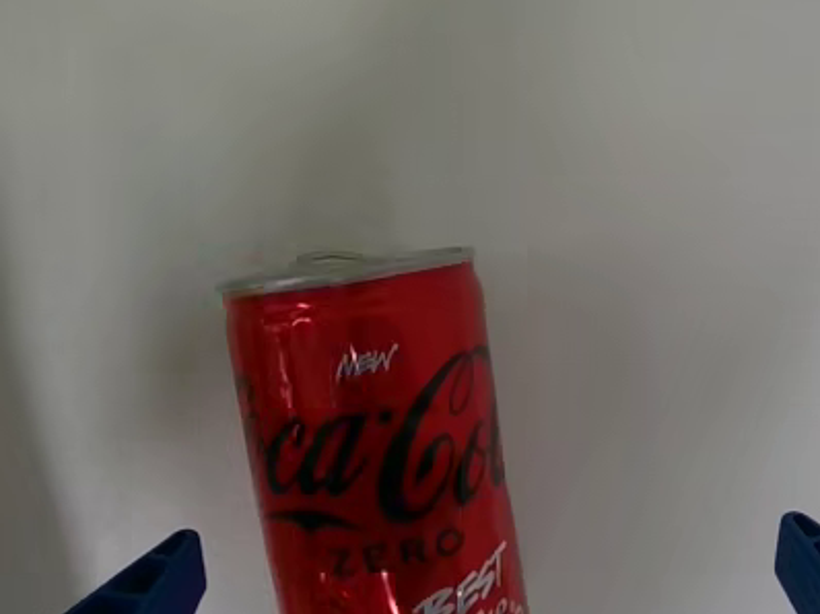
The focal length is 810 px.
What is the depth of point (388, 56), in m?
0.19
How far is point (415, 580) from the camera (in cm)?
14.9
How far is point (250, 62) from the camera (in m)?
0.18
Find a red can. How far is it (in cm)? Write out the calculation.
Position in the image: (386, 518)
Edge pixels: (266, 539), (509, 503)
Apparent size = √((509 − 266)² + (539 − 503)²) = 246 px
Actual size ≈ 4.8 cm
Depth = focal length × actual size / apparent size = 810 × 4.8 / 246 = 15.8 cm
